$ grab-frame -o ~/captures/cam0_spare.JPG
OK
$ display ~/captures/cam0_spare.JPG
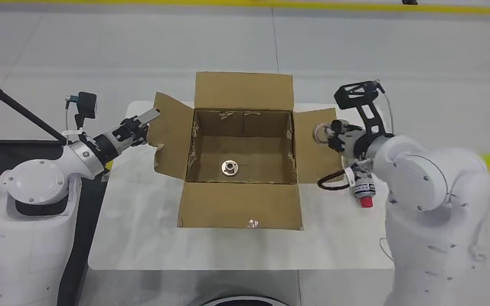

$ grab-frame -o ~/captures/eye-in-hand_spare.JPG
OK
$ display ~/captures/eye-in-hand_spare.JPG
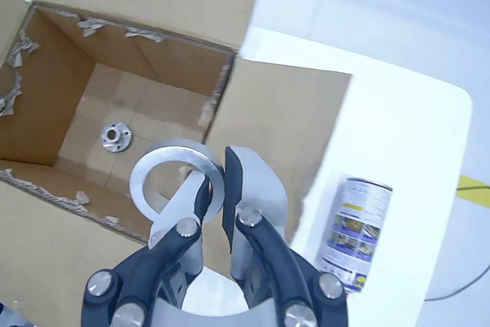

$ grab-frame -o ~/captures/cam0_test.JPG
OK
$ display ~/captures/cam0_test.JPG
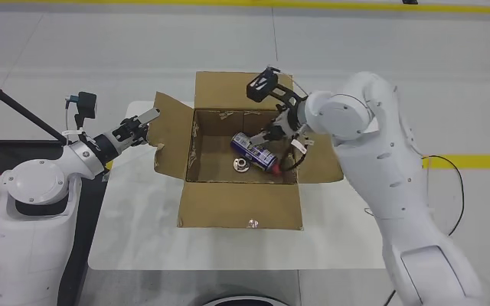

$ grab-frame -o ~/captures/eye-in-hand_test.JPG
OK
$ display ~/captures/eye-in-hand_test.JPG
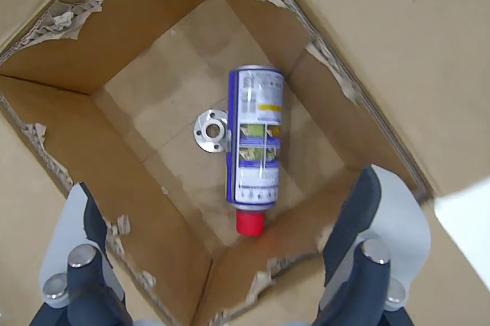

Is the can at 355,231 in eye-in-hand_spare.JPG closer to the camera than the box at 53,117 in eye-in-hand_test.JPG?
No
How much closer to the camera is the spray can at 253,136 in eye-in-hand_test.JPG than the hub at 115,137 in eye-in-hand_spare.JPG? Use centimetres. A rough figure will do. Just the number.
13
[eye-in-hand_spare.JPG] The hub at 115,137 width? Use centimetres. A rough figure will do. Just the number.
6
